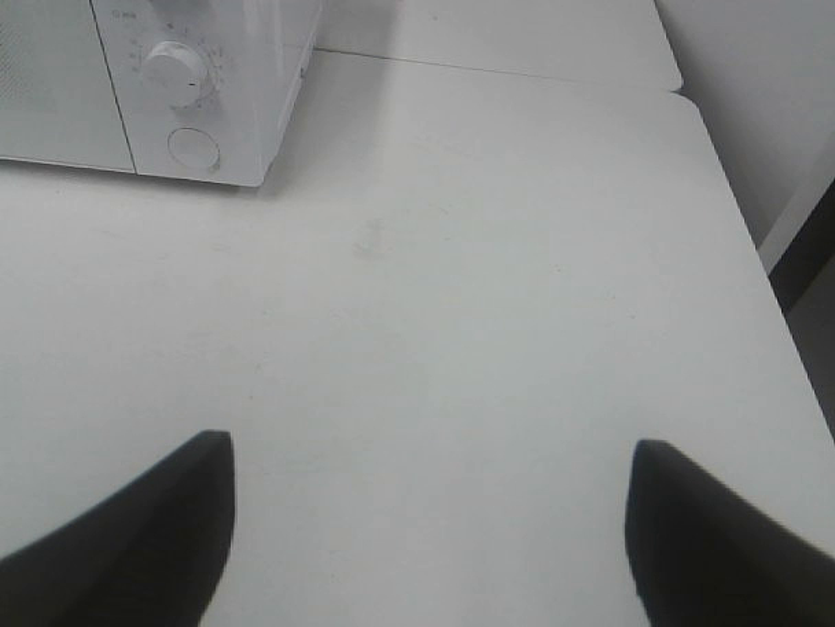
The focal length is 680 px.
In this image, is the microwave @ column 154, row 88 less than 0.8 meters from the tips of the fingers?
yes
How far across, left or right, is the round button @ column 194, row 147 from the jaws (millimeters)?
left 165 millimeters
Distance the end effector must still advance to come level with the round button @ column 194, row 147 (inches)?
about 15.5 inches
